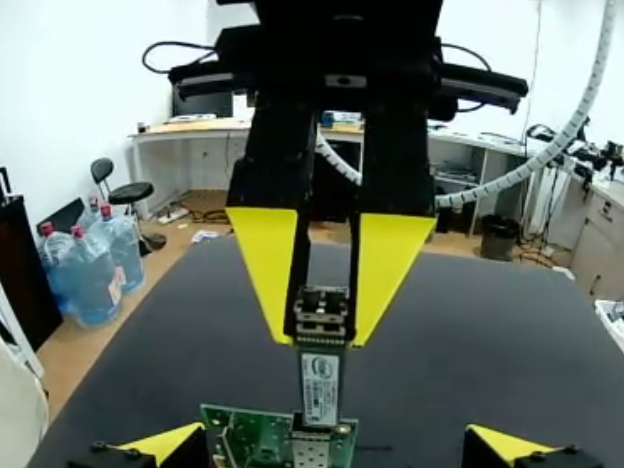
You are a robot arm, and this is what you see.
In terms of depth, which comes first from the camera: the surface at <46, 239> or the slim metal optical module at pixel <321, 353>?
The slim metal optical module at pixel <321, 353>.
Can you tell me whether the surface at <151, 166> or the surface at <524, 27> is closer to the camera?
The surface at <524, 27>.
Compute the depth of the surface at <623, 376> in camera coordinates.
0.29 m.
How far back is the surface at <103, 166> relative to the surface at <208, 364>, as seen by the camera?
1.68 m.
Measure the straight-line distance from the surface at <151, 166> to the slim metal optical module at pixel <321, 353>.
3.09 m.
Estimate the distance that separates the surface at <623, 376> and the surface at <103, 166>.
2.56 m.
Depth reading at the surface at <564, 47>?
2.01 m.
